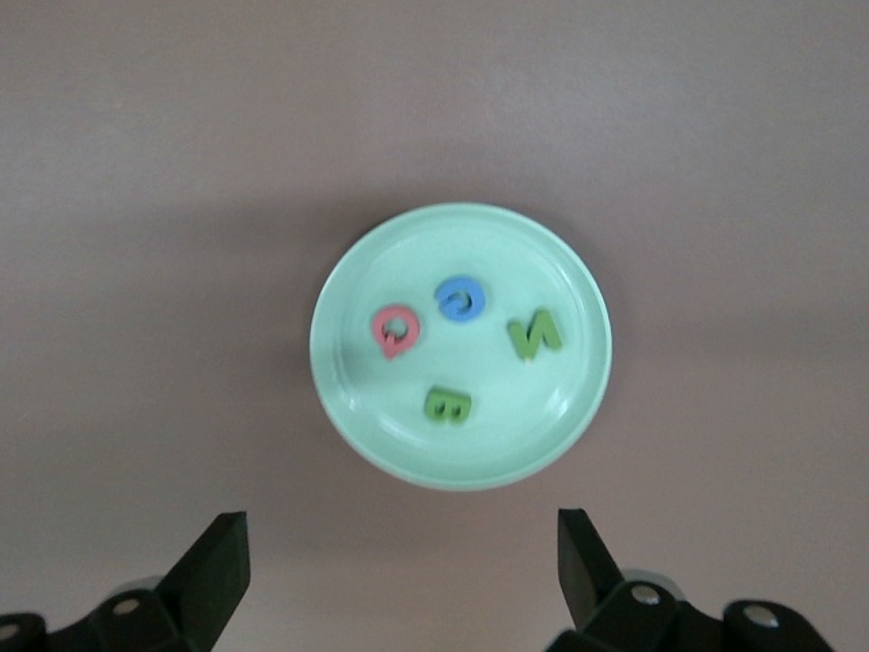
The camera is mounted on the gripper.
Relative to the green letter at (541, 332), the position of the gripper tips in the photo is lower.
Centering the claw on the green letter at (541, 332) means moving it 3.3 in to the right and 1.4 in up.
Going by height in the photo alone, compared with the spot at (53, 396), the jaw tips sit lower.
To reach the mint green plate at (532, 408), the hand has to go right.
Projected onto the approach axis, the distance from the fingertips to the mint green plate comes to 8.2 in.
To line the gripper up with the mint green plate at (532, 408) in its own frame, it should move 3.2 in to the right and 0.8 in down.
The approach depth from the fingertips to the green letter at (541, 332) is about 7.7 in.
